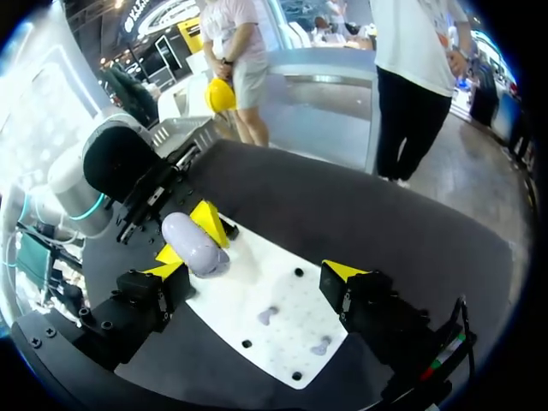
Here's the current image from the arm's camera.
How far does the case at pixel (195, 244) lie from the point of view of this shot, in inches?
4.3 inches
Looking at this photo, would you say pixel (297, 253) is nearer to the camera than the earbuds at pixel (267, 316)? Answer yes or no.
no
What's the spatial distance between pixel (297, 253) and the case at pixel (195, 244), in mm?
171 millimeters
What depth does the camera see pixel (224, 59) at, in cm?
80.3 centimeters
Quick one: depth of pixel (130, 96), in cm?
181.1 centimeters
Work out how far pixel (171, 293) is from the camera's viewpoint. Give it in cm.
7.8 centimeters
